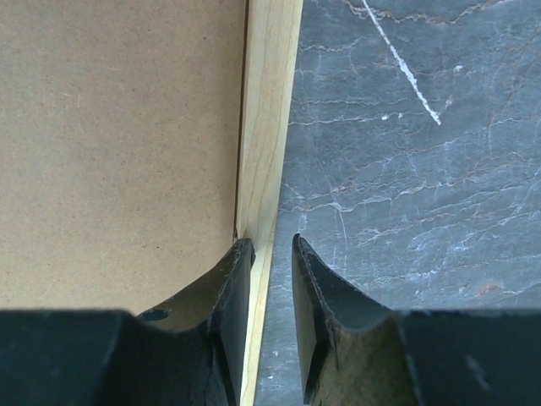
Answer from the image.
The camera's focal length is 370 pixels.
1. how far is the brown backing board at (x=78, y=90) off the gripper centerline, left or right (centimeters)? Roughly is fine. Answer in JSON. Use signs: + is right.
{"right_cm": -6}
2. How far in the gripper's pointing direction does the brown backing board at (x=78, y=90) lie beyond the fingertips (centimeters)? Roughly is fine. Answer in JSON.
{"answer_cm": 2}
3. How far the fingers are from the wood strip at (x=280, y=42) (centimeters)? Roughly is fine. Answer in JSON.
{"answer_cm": 8}
